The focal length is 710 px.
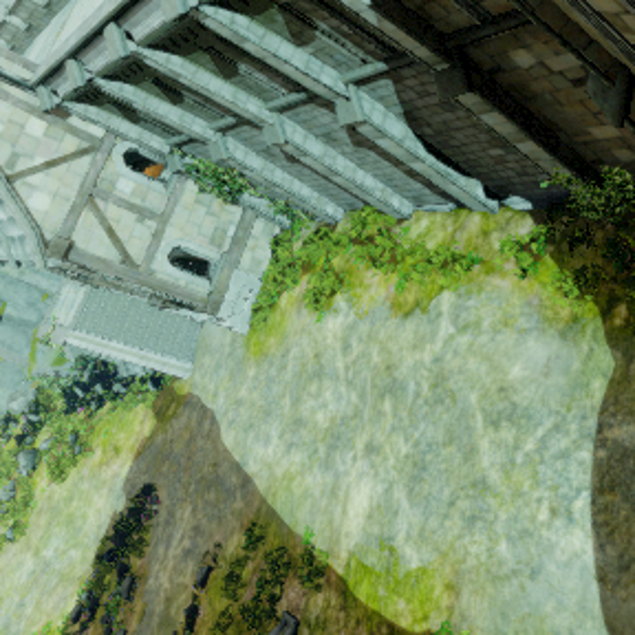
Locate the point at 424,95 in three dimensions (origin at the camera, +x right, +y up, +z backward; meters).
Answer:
(2.33, 4.86, -14.75)

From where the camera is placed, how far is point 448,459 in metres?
16.8

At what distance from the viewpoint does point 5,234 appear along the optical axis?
90.0 feet

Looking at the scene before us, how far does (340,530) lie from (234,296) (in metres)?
10.3

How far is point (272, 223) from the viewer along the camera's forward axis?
27879 mm

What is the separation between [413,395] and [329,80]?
819 cm

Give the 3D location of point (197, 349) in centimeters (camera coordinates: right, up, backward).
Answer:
(-475, -104, -3115)

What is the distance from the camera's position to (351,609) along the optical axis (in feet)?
59.6

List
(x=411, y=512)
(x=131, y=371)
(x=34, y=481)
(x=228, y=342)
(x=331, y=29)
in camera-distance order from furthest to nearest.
(x=34, y=481) → (x=131, y=371) → (x=228, y=342) → (x=411, y=512) → (x=331, y=29)

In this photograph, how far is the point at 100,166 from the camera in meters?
24.6

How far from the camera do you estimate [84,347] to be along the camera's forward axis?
32793mm

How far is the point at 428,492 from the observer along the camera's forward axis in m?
17.0

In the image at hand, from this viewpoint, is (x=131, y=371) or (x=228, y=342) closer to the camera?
(x=228, y=342)

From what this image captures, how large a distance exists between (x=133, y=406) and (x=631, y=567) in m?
25.6

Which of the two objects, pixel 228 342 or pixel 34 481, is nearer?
pixel 228 342

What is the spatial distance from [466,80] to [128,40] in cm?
864

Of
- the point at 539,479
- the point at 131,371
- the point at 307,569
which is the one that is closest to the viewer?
the point at 539,479

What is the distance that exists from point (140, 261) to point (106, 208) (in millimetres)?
2128

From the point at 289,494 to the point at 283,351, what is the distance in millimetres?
4995

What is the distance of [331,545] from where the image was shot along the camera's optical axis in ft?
65.4

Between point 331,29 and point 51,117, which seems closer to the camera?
point 331,29

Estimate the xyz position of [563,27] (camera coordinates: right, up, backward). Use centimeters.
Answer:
(310, 365, -811)

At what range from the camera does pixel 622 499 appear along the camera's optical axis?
13.2m
